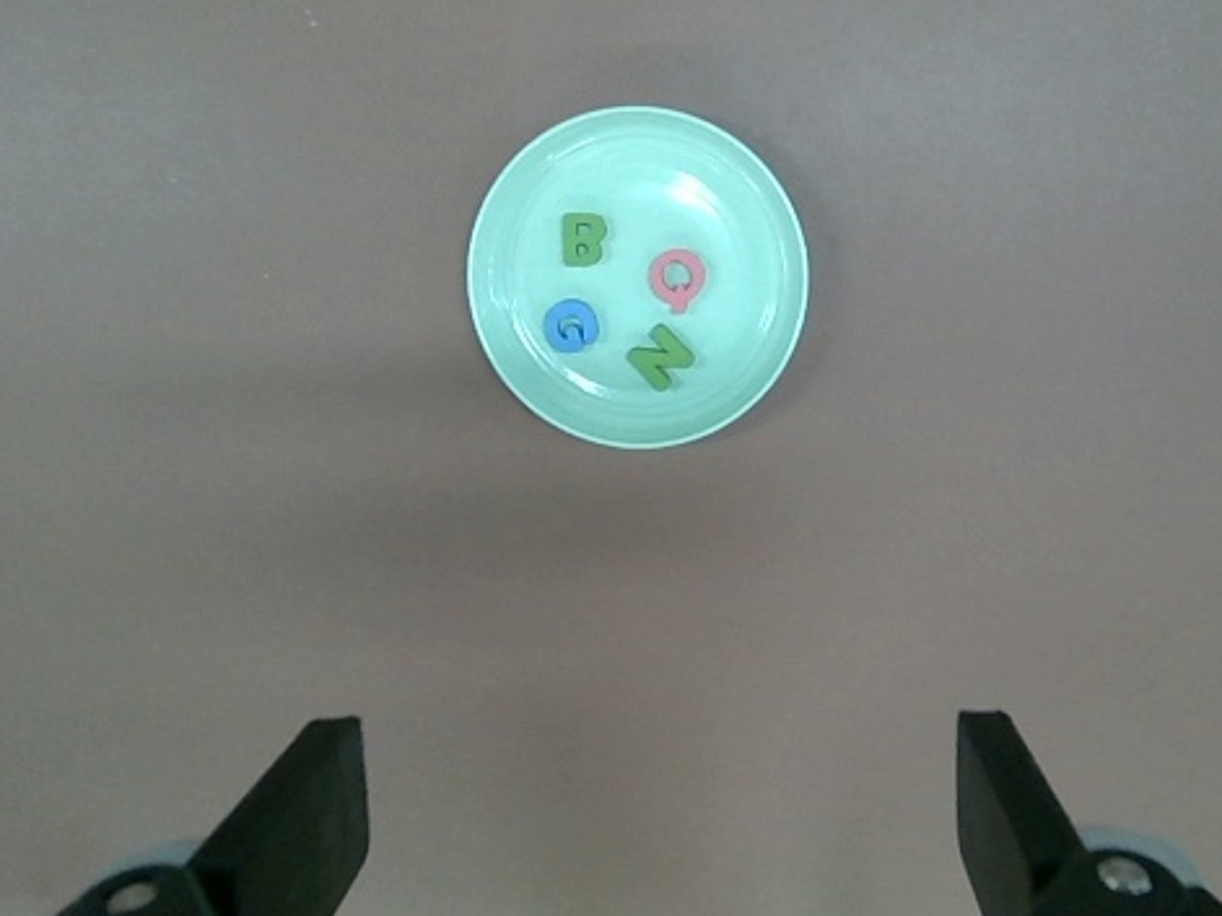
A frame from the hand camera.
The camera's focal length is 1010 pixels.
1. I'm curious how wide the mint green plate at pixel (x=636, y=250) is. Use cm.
19.8 cm
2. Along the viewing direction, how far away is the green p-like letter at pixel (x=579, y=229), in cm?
59.9 cm
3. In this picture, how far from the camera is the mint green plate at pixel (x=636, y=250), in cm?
60.2 cm
